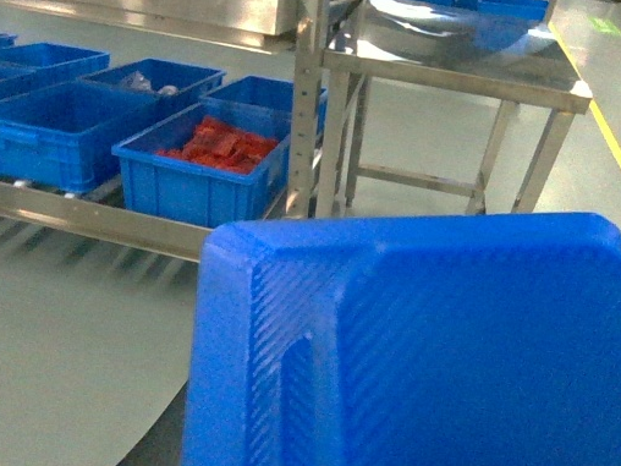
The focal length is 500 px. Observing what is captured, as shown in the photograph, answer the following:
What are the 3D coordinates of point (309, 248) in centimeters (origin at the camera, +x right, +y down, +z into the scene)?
(0.0, 0.3, 9.8)

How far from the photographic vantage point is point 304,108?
3.523 ft

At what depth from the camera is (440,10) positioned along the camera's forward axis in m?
1.448

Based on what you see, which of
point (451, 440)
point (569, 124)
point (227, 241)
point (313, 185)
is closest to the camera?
point (451, 440)

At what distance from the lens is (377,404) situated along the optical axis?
6.6cm

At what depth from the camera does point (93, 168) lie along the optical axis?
1305 mm

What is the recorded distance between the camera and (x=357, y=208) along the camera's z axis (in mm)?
1968

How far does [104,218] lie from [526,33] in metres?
1.210

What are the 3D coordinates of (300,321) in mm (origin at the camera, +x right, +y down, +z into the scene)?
(-2, 15, 87)

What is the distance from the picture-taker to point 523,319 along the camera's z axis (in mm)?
74

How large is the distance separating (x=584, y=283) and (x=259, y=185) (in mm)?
1131

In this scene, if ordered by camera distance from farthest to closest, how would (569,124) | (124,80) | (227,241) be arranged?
(124,80) → (569,124) → (227,241)

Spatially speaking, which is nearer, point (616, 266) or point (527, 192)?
point (616, 266)

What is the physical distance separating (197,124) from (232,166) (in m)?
0.292

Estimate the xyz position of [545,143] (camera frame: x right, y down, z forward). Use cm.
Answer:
(50.3, -19.1, 103.2)

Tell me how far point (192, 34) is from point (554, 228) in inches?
36.00

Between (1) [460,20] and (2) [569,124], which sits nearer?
(2) [569,124]

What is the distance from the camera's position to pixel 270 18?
84.7cm

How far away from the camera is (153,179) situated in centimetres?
118.0

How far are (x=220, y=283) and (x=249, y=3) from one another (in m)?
0.845

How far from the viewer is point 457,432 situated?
2.65 inches

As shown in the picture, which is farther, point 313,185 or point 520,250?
point 313,185

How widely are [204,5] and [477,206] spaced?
1.174 metres
